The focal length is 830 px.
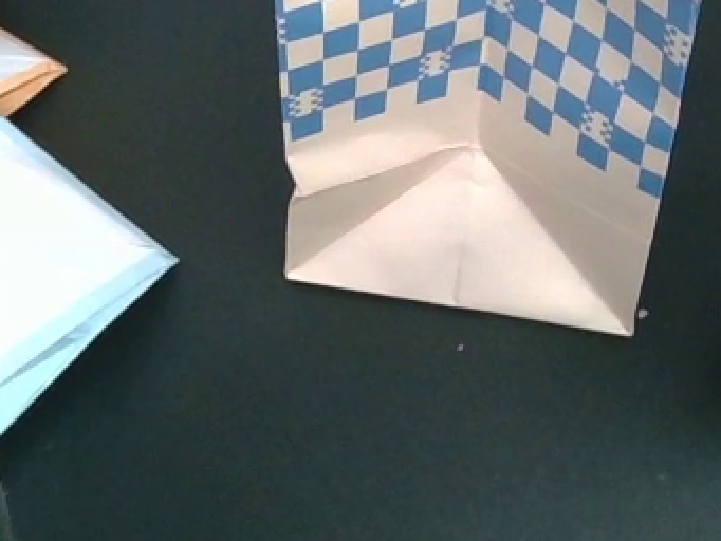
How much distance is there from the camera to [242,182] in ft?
1.312

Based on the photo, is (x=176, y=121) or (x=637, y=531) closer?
(x=637, y=531)

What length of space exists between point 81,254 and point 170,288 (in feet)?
0.139

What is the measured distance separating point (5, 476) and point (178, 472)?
70mm

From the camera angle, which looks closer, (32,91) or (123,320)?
(123,320)

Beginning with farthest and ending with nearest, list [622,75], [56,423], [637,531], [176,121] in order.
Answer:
[176,121], [56,423], [637,531], [622,75]

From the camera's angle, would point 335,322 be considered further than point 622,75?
Yes

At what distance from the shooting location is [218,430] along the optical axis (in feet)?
1.116

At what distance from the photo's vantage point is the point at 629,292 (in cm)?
32.1

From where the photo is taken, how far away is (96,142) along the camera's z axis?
418mm

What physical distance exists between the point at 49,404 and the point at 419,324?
158 mm

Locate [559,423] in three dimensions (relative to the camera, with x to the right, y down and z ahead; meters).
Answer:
(0.079, 0.061, 0.332)

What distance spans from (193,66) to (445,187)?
0.181 metres

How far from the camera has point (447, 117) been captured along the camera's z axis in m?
0.305

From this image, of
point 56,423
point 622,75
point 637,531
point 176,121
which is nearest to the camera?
point 622,75

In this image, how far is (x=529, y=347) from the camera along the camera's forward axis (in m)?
0.349

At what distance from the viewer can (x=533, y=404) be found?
336mm

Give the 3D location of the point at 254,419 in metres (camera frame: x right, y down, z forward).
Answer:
(-0.043, 0.060, 0.341)

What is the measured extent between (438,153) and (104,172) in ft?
0.587

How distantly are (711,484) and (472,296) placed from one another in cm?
11.9

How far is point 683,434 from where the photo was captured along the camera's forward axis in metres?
0.326

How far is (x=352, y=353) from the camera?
1.156ft

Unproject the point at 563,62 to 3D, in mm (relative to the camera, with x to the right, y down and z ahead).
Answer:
(64, -66, 258)
